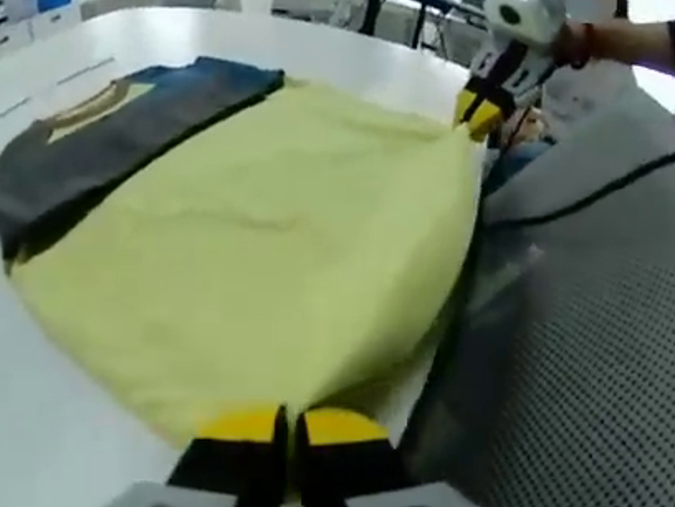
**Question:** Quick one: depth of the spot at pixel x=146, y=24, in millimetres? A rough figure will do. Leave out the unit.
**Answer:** 609

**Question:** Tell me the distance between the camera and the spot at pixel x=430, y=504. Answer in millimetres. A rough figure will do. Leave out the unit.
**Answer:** 58

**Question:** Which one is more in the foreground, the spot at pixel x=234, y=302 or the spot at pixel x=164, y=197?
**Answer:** spot at pixel x=234, y=302

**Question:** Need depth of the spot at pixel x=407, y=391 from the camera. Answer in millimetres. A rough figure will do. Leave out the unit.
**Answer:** 160

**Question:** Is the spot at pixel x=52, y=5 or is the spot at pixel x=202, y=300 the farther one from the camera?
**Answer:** spot at pixel x=52, y=5

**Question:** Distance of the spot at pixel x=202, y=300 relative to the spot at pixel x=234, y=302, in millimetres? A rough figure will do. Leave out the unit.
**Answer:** 15

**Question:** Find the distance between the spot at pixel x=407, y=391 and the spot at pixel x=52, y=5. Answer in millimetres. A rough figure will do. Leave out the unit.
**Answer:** 2845

